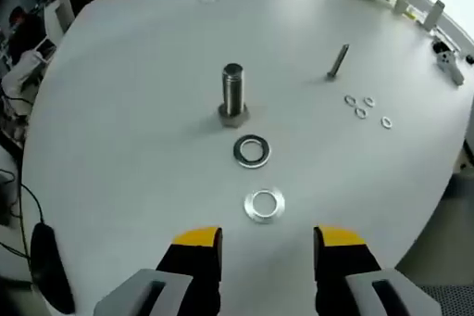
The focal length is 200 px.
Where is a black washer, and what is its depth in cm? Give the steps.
Pixel: (249, 138)
Edge pixels: (233, 151), (269, 151)
Span in the image = 269 - 233 = 36 px
True span ~ 3.6 cm
Distance from the camera = focal length * true span / span in the image = 200 * 3.6 / 36 = 20.0 cm
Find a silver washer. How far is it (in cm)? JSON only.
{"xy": [264, 219], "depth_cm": 16.4}
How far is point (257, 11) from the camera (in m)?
0.349
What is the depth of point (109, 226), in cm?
13.3
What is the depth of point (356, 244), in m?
0.076
